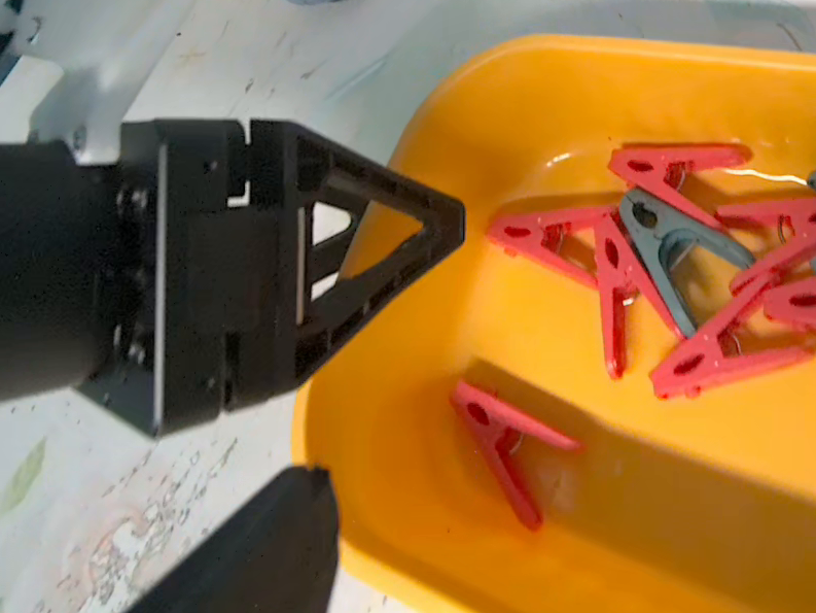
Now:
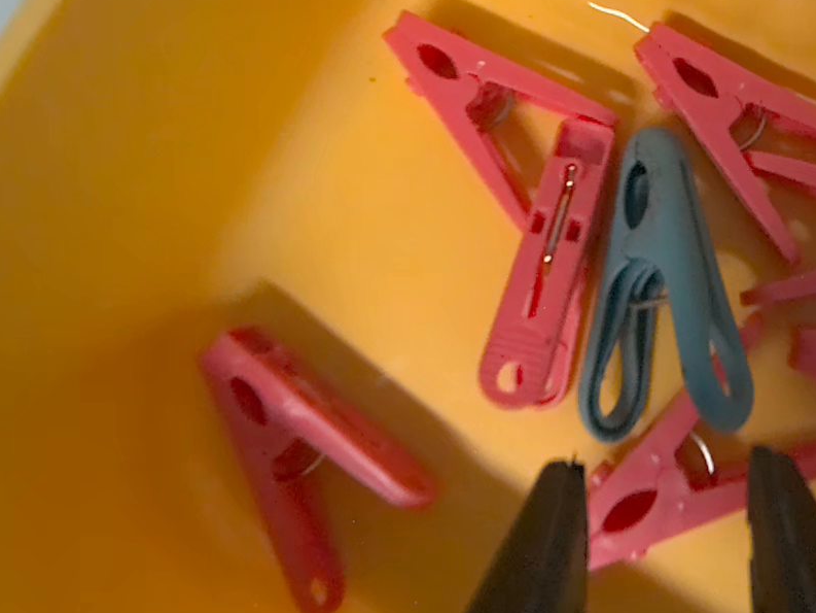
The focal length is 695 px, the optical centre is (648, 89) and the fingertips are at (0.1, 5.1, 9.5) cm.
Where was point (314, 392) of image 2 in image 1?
[510, 402]
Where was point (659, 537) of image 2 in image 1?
[705, 381]
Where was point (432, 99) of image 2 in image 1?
[521, 250]
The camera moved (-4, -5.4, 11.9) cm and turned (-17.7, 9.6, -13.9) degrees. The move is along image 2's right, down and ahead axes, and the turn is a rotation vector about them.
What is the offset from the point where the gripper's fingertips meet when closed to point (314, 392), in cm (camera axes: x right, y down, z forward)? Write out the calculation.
Same point in image 1: (510, 402)
Lens distortion: small
With the camera's turn undone = (510, 402) rotated by (17.7, -9.6, 13.9) degrees = (354, 126)
Shift in y = 126 − 392 = -266 px
Pixels from centre = 126 − 89 = 37 px
Depth = (focal length × move down − pixels from centre × move ahead) / shift = (695 × (-5.4) − 37 × 11.9) / (-266) = (-3753 − 440.3) / (-266) = -4193.3 / (-266) = 15.8 cm
Right of the camera ≈ -7.6 cm
Down from the camera ≈ 6.4 cm
From the fingertips = (right, down, depth) − fingertips = (-7.6, 6.4, 15.8) − (0.1, 5.1, 9.5) = (-7.7, 1.3, 6.3) cm
Would closing now pinch that exact spot? no
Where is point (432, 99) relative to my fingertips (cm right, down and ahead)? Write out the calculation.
Same point in image 1: (521, 250)
Lens distortion: small, but non-square pixels can throw off triangulation
Depth ≈ 15.8 cm
Right of the camera = (x − centre x) × depth / focal length = (432 − 648) × 15.8 / 695 = -4.9 cm
Down from the camera = (y − centre y) × depth / focal length = (99 − 89) × 15.8 / 695 = 0.2 cm
From the fingertips = (right, down, depth) − fingertips = (-4.9, 0.2, 15.8) − (0.1, 5.1, 9.5) = (-5.0, -4.9, 6.3) cm
Would closing now pinch that exact spot? no
